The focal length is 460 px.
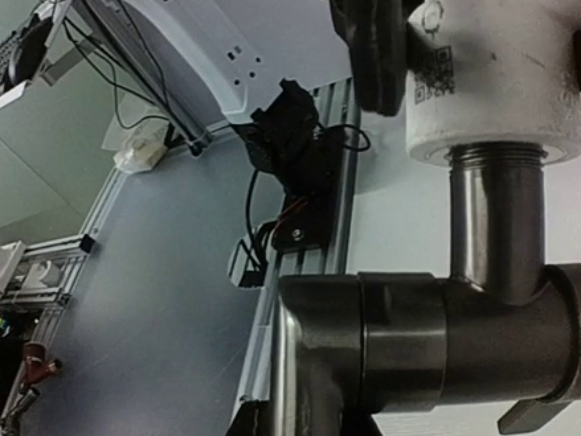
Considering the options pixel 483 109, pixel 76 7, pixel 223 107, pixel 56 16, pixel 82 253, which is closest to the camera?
pixel 483 109

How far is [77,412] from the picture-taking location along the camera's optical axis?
1.811 feet

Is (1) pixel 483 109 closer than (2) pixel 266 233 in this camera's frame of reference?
Yes

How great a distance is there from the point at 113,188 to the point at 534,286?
0.94m

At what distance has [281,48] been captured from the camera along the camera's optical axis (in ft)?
2.16

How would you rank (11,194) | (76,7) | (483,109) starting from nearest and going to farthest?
1. (483,109)
2. (76,7)
3. (11,194)

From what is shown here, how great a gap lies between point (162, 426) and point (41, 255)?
57.4 cm

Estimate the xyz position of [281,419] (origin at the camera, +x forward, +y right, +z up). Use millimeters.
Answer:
(71, -2, -33)

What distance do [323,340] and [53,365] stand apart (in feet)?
2.28

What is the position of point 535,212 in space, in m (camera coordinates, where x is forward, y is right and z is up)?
(0.077, 0.046, 0.001)

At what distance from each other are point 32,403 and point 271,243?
480 mm

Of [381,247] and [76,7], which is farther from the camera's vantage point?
[76,7]

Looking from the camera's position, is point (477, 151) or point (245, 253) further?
point (245, 253)

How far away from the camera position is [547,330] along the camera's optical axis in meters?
0.07

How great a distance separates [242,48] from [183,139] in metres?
0.43

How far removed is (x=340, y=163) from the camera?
58.7cm

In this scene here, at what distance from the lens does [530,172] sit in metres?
0.08

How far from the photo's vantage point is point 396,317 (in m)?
0.07

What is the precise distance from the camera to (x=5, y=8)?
3.528ft

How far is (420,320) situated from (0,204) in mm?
2180

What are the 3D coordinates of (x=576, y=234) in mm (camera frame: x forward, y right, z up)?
(370, 267, -19)

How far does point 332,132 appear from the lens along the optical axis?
0.61 meters

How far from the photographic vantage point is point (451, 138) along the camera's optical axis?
7.7cm
